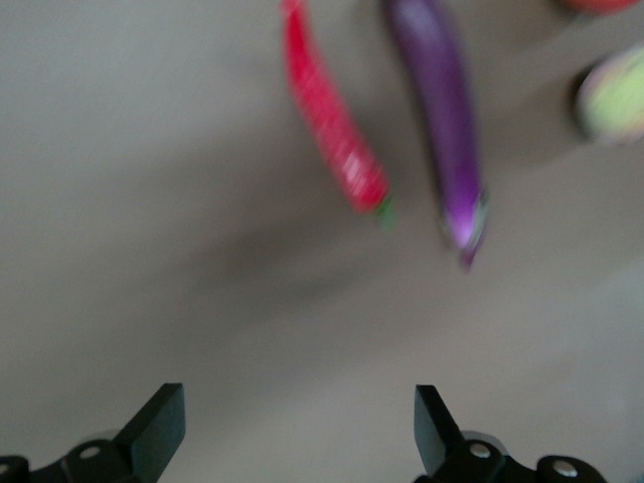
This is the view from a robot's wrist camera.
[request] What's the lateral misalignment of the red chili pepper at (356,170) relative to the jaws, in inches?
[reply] Laterally, the red chili pepper at (356,170) lies away from the gripper tips by 1.3 in to the right.
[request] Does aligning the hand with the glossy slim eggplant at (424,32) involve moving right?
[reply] yep
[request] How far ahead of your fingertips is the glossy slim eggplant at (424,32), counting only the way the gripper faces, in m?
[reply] In the pointing direction, the distance still to close between the jaws and the glossy slim eggplant at (424,32) is 0.120 m.
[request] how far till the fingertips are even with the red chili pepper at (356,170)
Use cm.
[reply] Depth-wise, along the approach, the red chili pepper at (356,170) lies in front of the fingers by 14.5 cm.
